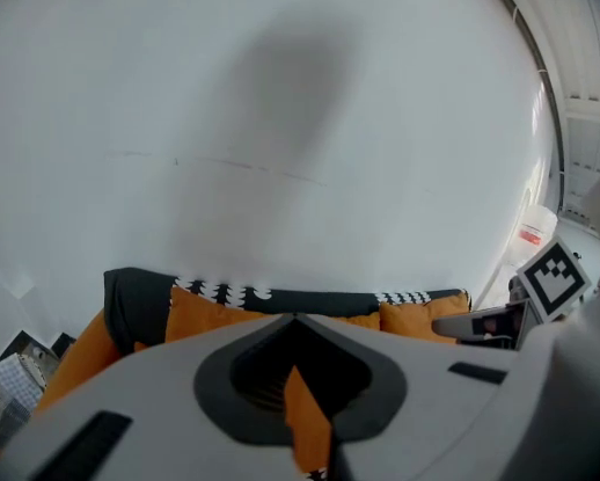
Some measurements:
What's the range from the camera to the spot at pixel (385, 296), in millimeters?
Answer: 527 mm
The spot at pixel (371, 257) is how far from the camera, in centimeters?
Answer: 46.7 cm
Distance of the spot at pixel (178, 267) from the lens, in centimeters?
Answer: 35.4 cm
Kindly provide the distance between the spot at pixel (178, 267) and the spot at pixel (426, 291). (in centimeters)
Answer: 84.9 cm
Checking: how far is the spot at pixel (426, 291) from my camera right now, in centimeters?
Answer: 61.6 cm
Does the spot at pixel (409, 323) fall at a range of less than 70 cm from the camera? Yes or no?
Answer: Yes
